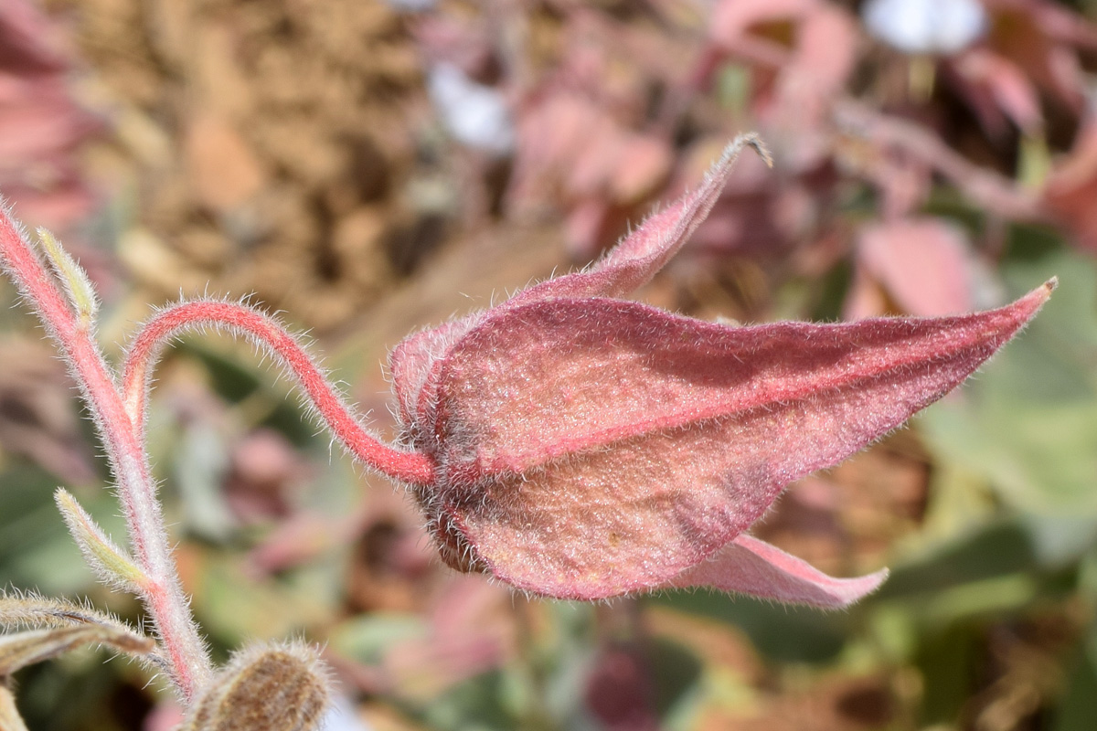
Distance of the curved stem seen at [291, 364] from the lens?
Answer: 5.5 centimeters.
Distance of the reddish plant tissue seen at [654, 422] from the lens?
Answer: 5.5 centimeters.
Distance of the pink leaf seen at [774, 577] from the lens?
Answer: 5.7 centimeters.
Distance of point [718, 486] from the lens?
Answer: 5.4 centimeters.
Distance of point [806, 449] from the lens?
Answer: 5.3 centimeters.
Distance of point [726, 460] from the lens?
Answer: 5.4 centimeters.
